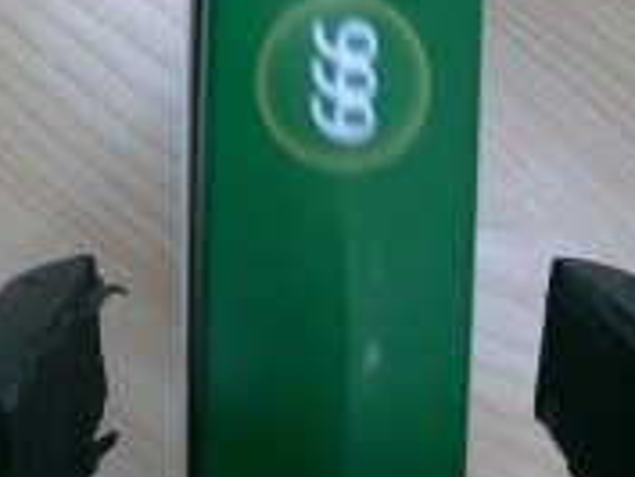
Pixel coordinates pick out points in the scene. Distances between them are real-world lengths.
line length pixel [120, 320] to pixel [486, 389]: 10.4 centimetres
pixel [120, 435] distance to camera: 20.8 centimetres
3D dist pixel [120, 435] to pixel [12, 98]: 9.7 centimetres
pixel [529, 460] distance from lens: 22.2 centimetres
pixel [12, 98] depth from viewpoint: 20.8 centimetres
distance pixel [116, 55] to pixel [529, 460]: 16.1 centimetres
